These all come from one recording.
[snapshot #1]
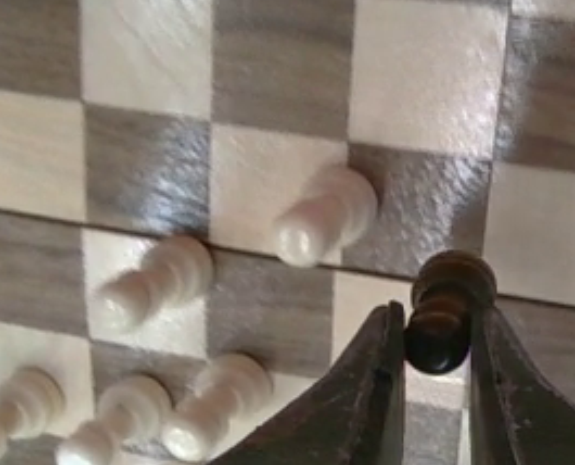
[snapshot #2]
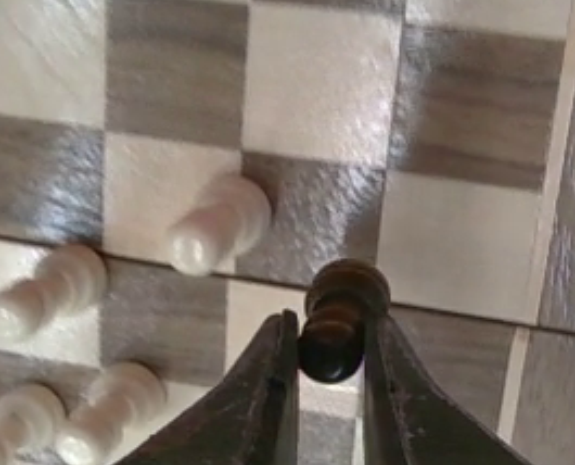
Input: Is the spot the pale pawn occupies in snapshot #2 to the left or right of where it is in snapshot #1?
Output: left
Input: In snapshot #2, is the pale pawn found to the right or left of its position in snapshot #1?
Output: left
